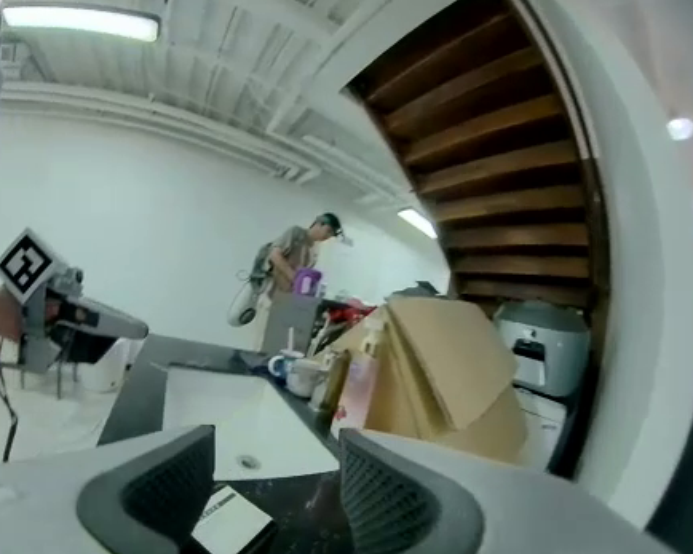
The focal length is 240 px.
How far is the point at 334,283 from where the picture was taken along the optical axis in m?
3.114

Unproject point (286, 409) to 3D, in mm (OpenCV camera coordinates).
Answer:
(-132, 317, 509)

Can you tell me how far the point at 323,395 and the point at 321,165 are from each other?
247.3cm

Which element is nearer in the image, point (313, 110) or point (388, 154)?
point (313, 110)

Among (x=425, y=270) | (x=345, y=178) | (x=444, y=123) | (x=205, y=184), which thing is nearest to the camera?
(x=444, y=123)

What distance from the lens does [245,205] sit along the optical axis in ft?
8.116

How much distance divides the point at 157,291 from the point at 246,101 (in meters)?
2.054

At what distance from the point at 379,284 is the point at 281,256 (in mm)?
2052

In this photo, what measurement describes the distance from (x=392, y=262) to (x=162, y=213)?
3041 millimetres

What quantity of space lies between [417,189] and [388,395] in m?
1.885

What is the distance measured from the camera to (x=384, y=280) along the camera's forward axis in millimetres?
3577

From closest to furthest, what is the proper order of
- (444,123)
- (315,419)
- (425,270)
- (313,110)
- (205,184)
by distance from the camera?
(315,419)
(444,123)
(313,110)
(205,184)
(425,270)

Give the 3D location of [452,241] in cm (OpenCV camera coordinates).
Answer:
(93.7, -31.6, 217.0)

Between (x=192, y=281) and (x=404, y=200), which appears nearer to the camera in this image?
(x=192, y=281)

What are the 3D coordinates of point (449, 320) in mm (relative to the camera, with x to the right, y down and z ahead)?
(241, 94, 559)

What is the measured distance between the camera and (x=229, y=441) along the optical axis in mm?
325

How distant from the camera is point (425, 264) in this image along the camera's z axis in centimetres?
411.7

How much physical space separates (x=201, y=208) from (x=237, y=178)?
529mm

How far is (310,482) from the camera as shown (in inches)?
10.72

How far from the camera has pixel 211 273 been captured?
2.248 meters

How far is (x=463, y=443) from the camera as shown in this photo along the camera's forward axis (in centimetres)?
39.9

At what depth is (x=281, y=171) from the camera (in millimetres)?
2617

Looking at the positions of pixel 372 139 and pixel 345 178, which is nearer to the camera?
pixel 372 139
